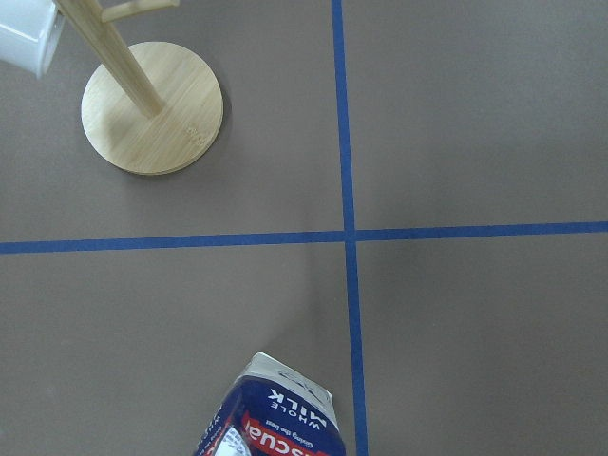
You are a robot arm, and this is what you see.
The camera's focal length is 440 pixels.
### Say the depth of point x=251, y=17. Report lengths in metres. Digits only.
0.426

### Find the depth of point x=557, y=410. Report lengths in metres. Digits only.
0.376

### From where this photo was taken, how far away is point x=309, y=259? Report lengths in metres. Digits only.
0.392

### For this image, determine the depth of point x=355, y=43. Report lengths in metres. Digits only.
0.424

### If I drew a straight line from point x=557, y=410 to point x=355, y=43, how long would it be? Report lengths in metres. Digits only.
0.376

